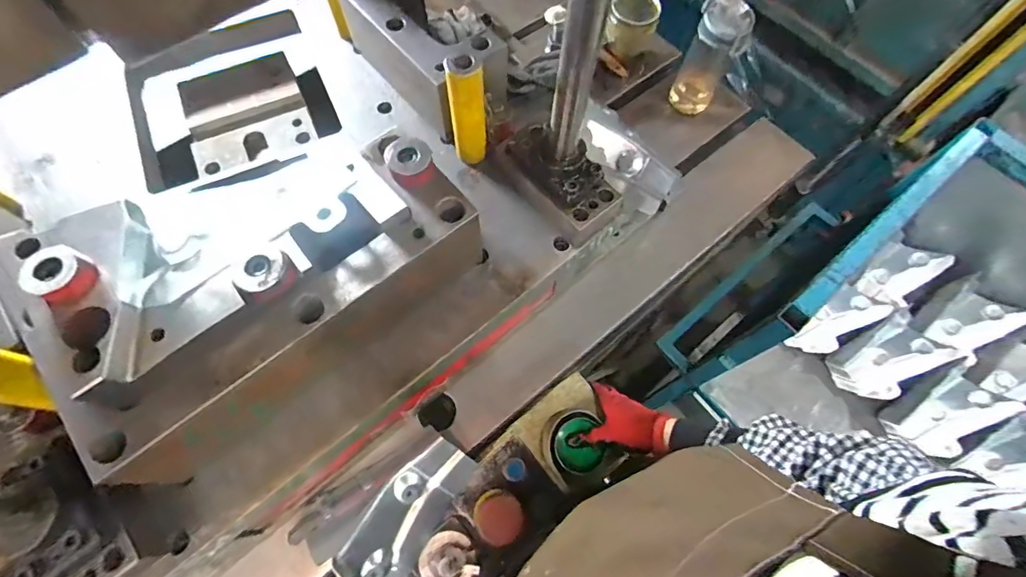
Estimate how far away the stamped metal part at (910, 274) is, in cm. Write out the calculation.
Edges: (852, 286), (955, 257)
Real span ≈ 25.1 cm
Span in pixels = √((955 - 852)² + (286 - 257)²) = 107 px
Focal length ≈ 460 px
Depth = focal length × real span / span in pixels = 460 × 25.1 / 107 = 107.9 cm
